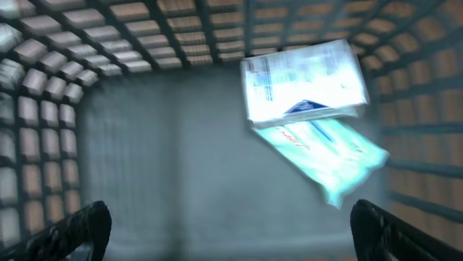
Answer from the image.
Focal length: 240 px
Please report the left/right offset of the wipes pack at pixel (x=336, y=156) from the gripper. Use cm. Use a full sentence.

Compared with the fingertips, the wipes pack at pixel (x=336, y=156) sits off to the side by 11.6 centimeters to the right.

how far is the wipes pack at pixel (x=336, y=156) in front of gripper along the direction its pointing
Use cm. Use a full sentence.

The wipes pack at pixel (x=336, y=156) lies ahead of the gripper tips, along the gripper axis, by 14.9 centimeters.

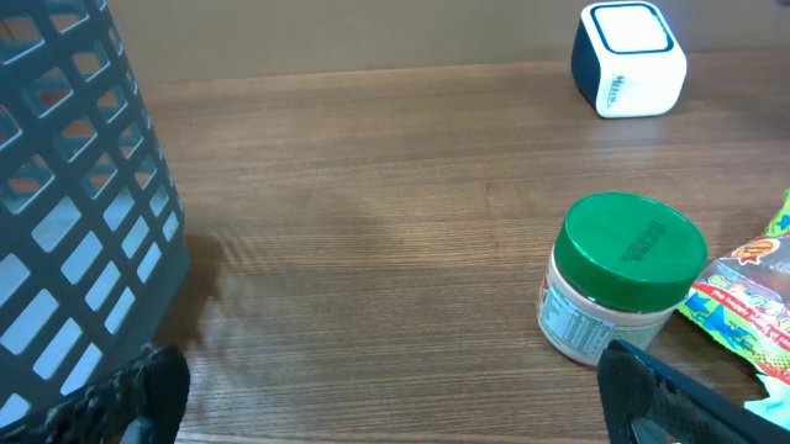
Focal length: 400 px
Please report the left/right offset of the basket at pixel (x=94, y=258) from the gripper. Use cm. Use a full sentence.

Compared with the fingertips, the basket sits off to the side by 15.6 centimeters to the left.

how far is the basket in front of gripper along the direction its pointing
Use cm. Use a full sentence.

The basket lies ahead of the gripper tips, along the gripper axis, by 10.5 centimeters.

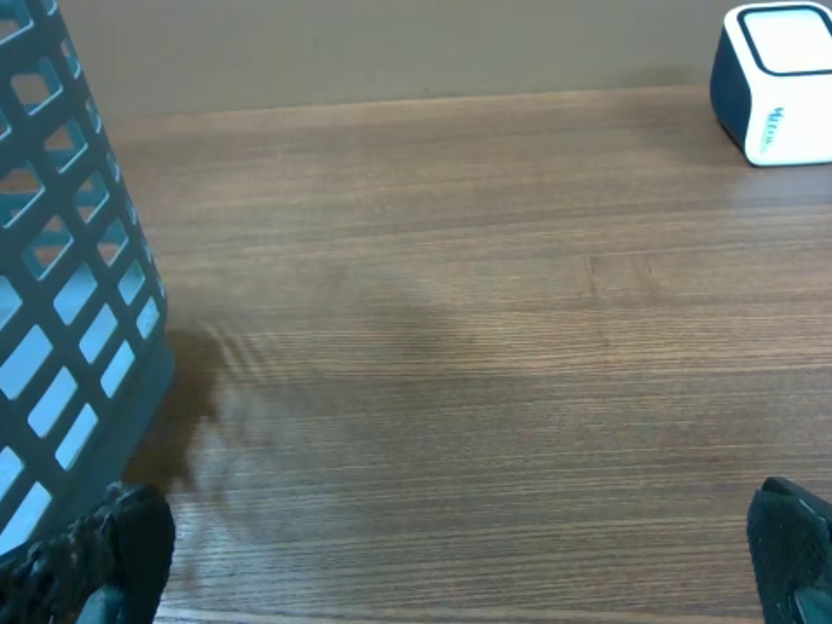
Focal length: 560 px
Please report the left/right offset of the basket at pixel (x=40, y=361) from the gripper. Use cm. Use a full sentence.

Compared with the fingertips, the basket sits off to the side by 15.8 centimeters to the left.

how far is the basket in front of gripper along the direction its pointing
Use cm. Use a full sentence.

The basket lies ahead of the gripper tips, along the gripper axis, by 10.8 centimeters.

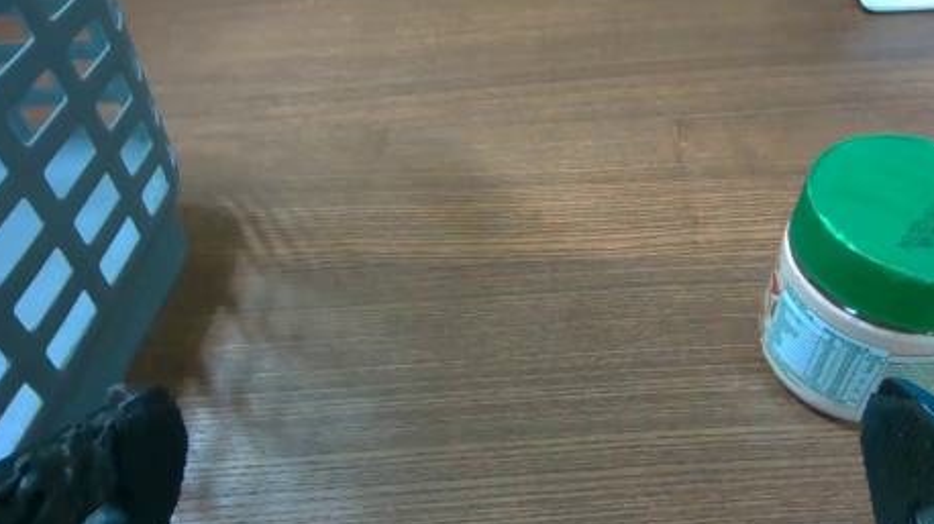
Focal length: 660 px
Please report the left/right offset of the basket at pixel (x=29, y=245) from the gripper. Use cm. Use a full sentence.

Compared with the fingertips, the basket sits off to the side by 15.5 centimeters to the left.

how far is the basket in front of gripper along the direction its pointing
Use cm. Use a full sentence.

The basket lies ahead of the gripper tips, along the gripper axis, by 10.4 centimeters.

